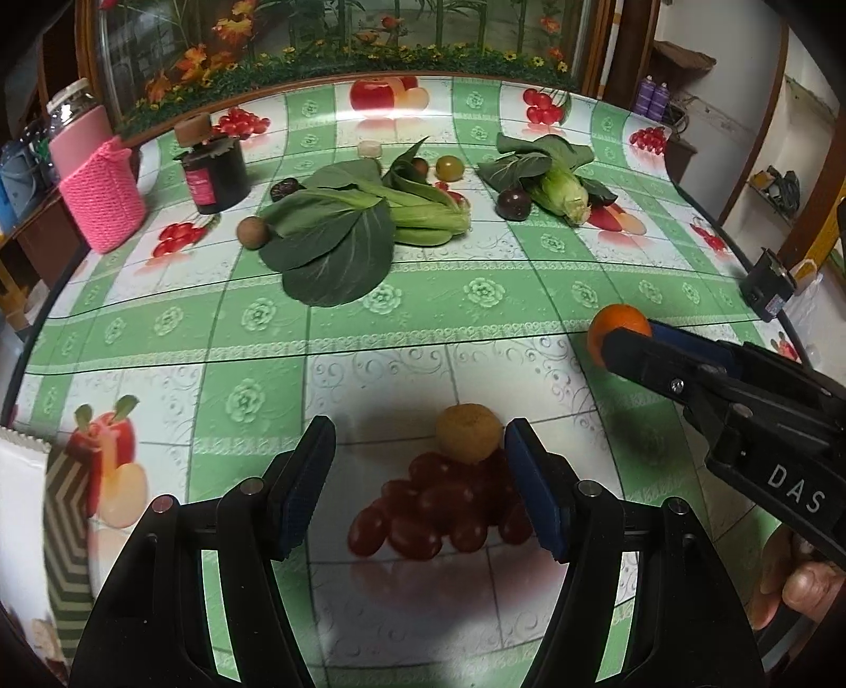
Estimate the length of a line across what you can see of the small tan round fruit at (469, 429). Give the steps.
Actual size ≈ 2.4 cm
Edges: (469, 403), (469, 465)
Size in pixels = 465 − 403 = 62 px
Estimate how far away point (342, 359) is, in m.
0.152
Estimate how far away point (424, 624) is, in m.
0.087
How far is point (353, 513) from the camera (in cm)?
11.2
